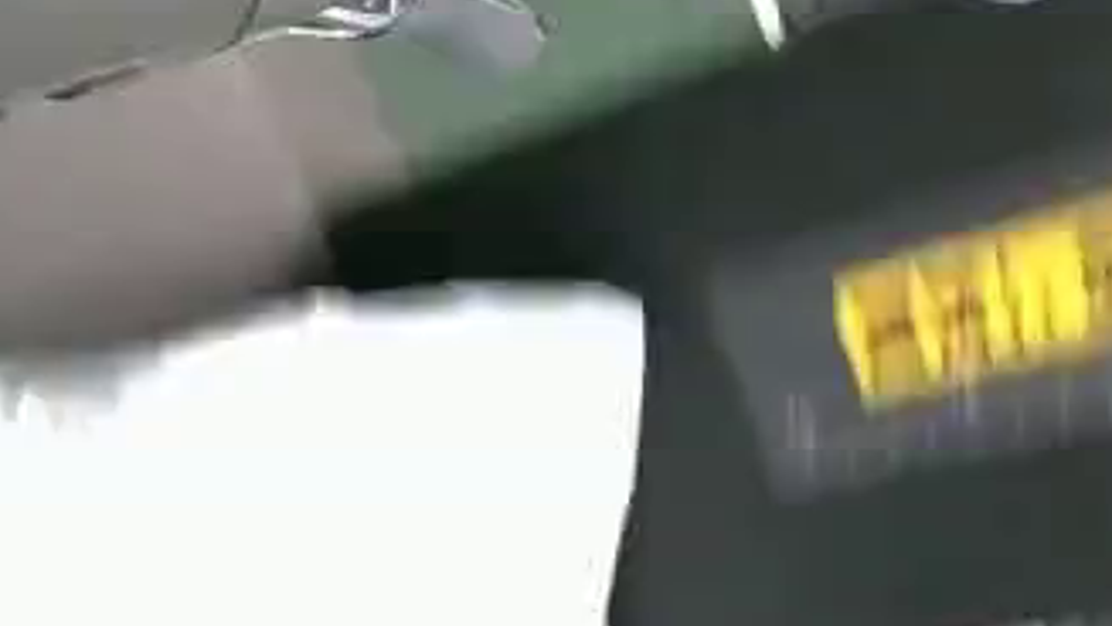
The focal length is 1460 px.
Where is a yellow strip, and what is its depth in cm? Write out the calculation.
Position in the image: (1103, 273)
Edges: (1049, 212), (1090, 356)
Apparent size = √((1090 − 1049)² + (356 − 212)²) = 150 px
True size ≈ 2.8 cm
Distance = focal length × true size / apparent size = 1460 × 2.8 / 150 = 27.3 cm
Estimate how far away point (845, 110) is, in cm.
27.6
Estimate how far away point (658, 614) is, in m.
0.327
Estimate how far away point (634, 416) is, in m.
0.310
